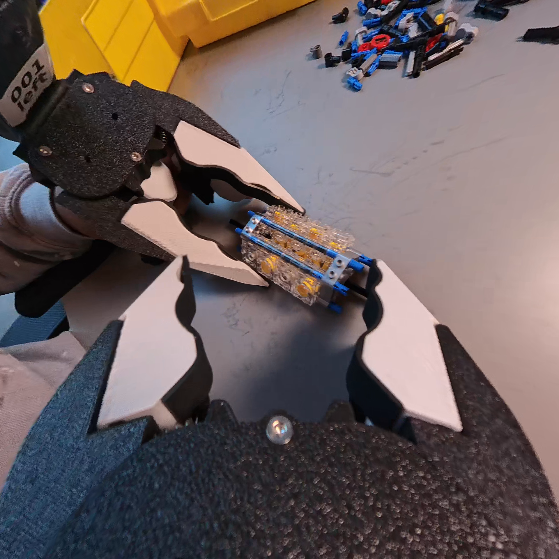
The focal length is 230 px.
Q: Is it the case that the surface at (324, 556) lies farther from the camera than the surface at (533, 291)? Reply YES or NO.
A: NO
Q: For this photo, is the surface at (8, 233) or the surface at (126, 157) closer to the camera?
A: surface at (126, 157)
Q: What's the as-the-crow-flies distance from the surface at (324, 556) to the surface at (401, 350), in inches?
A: 2.1
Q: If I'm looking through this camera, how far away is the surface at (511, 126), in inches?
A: 5.9
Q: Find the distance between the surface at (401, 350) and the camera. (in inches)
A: 3.0
